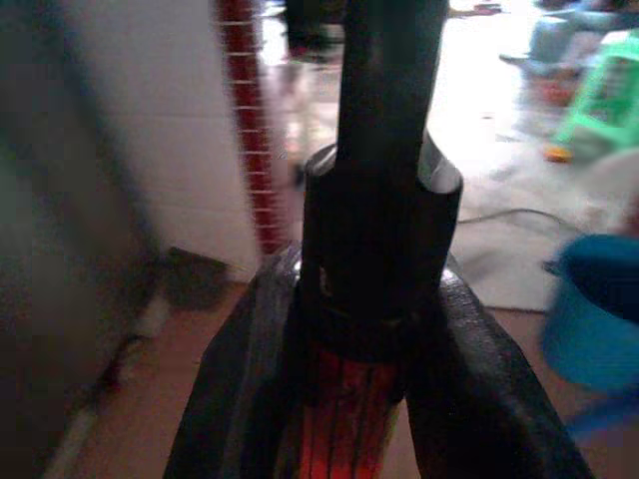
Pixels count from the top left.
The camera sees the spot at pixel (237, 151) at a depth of 83.6 centimetres.
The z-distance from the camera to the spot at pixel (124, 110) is 82.8 centimetres.
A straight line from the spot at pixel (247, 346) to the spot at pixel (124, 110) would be 90.6 centimetres long.
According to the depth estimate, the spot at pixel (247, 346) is 6.0 centimetres from the camera.
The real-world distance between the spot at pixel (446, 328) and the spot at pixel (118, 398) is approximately 97.9 centimetres.
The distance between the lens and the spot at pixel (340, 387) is 7.4 centimetres.
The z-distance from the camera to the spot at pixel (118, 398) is 86.8 centimetres.
